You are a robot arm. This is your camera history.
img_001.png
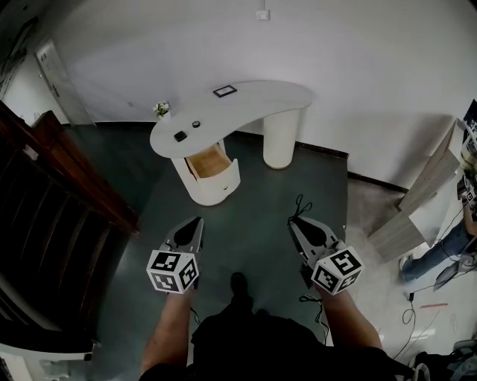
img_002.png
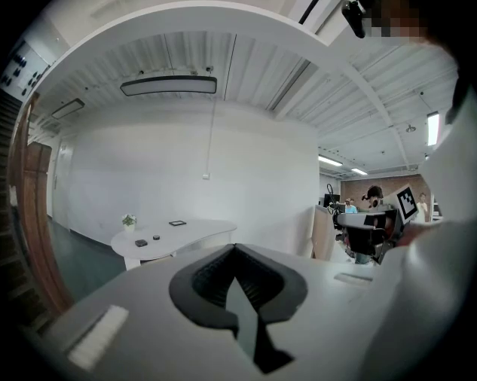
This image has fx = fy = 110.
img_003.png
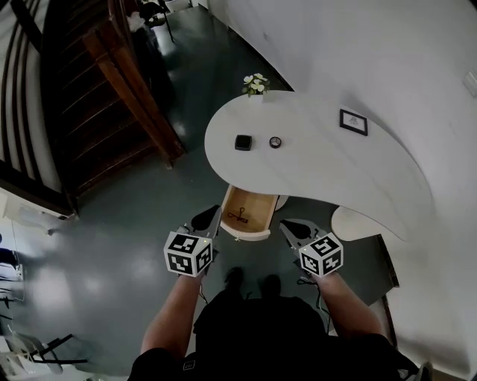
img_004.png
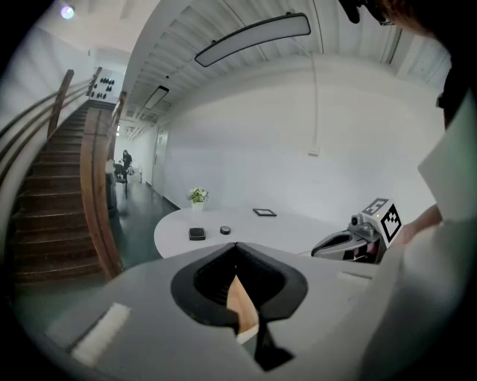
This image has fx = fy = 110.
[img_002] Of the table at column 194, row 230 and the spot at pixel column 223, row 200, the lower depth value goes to the table at column 194, row 230.
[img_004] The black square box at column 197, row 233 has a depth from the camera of 0.43 meters.
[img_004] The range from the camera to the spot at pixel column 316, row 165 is 0.85 meters.
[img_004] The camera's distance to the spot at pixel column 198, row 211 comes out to 0.67 meters.
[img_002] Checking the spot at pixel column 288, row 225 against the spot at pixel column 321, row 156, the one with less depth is the spot at pixel column 288, row 225.
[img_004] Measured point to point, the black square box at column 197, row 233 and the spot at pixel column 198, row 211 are 0.25 meters apart.
